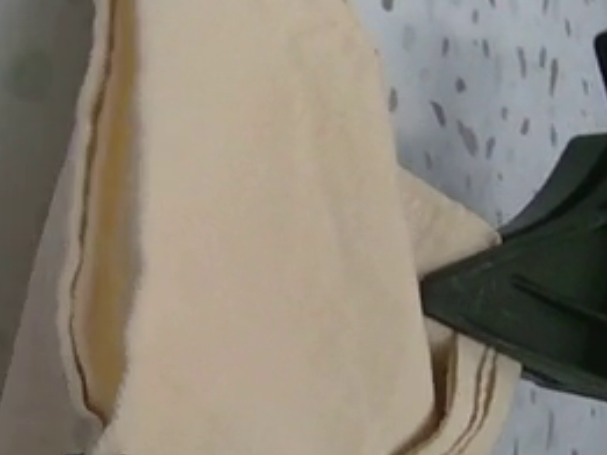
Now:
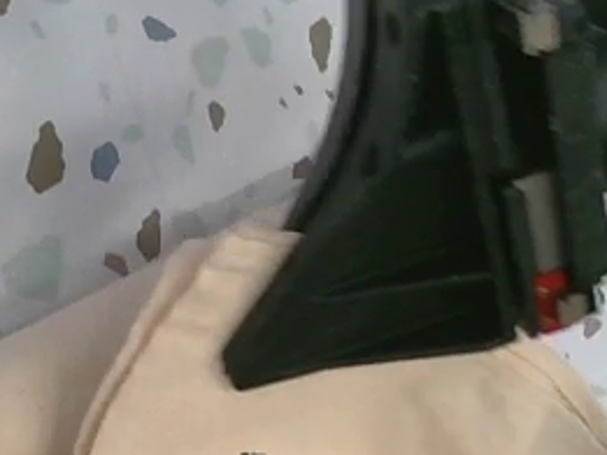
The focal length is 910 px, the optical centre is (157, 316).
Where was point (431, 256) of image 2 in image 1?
moved
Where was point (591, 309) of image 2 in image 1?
moved
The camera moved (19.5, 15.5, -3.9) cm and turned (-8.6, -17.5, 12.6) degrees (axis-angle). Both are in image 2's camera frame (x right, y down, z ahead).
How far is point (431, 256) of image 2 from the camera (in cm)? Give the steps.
Match in image 1: it moved, so can't triangulate
Estimated depth ≈ 23.5 cm
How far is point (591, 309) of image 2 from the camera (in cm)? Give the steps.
Match in image 1: it moved, so can't triangulate
Estimated depth ≈ 22.8 cm
